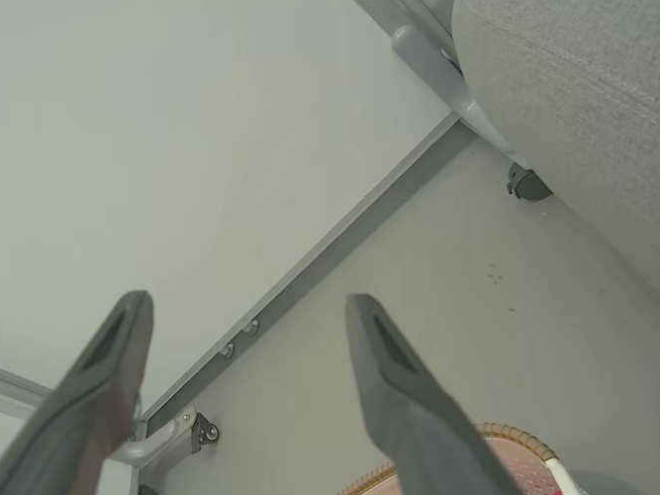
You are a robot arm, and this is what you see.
depth to the spot at (526, 129) (millimetres) = 397
sensor-to-spot at (364, 177) distance (millimetres) = 841
lens-to-spot at (647, 13) distance (millimetres) = 271
more remote of the spot at (60, 170) and the spot at (49, 3) = spot at (60, 170)
